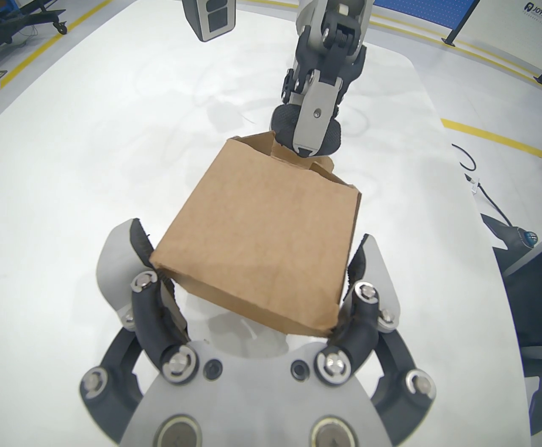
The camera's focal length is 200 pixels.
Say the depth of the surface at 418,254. 19.4 centimeters
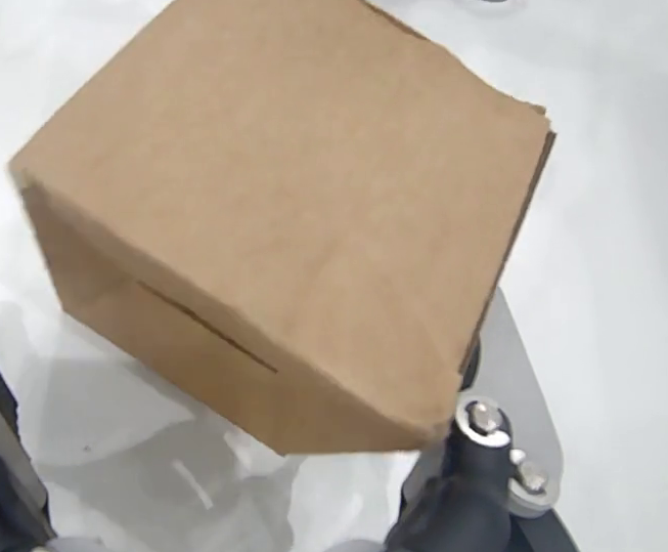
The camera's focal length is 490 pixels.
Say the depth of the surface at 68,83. 16.1 centimeters
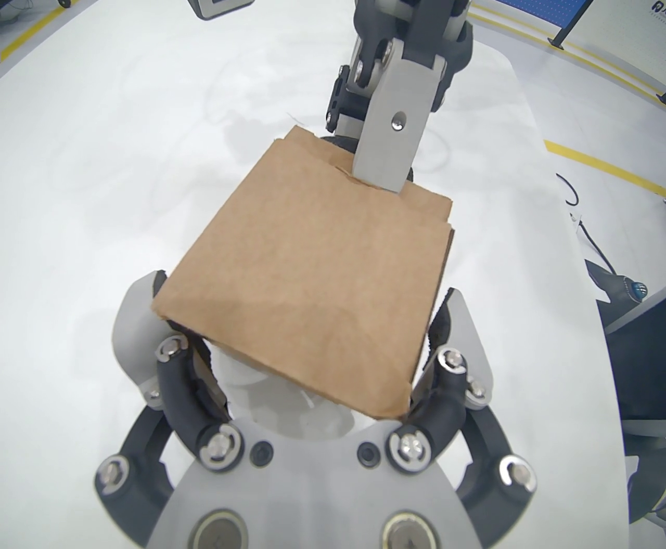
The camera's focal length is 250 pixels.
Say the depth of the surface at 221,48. 25.2 centimeters
